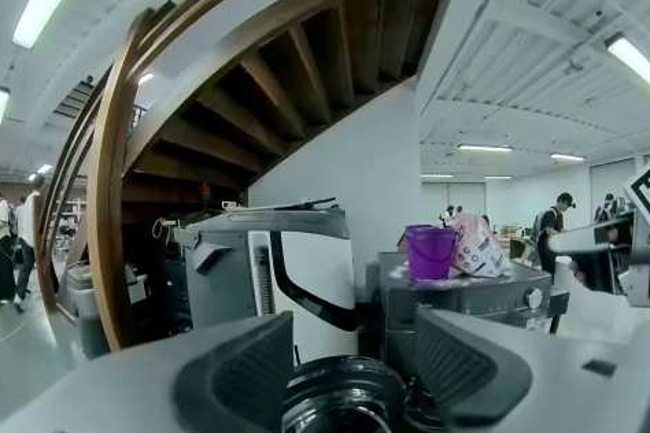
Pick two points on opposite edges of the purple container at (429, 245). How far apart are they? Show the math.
Real size ≈ 14.7 cm
Opposite edges: (407, 252), (453, 252)
Size in pixels = 453 − 407 = 46 px
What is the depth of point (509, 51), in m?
1.383
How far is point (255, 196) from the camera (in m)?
1.952
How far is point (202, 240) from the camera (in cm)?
62.3
